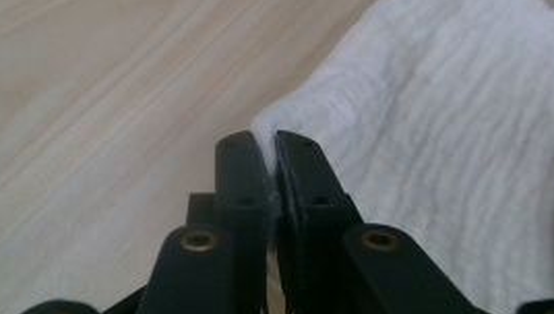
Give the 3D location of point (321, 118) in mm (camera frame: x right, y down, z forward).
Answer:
(16, -14, 171)

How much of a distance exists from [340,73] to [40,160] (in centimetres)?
12.1

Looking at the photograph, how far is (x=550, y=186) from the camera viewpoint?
0.208m

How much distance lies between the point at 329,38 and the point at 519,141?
9.8 cm

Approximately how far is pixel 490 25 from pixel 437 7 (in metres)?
0.038

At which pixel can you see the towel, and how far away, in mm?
(486,120), 216 mm

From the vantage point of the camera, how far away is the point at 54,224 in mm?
131

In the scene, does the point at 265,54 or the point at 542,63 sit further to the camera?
the point at 542,63

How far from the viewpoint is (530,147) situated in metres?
0.216

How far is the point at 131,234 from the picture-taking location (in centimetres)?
13.9

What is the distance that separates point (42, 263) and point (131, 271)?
0.085ft

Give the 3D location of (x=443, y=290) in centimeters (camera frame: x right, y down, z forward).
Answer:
(2.2, 1.8, 6.4)

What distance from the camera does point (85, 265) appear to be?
129 millimetres

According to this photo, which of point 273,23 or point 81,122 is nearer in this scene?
point 81,122

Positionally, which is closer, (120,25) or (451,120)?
(120,25)

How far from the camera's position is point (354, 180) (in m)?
0.171

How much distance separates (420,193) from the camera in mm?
181

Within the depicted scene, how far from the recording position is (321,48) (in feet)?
0.711
